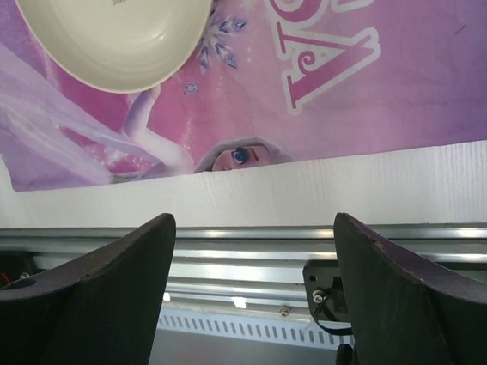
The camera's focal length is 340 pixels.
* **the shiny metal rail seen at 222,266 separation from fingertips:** 9.9 inches
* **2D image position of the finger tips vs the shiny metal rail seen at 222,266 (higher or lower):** higher
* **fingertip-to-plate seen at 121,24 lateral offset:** left: 4.7 inches
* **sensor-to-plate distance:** 11.7 inches
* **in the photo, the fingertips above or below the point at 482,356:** above
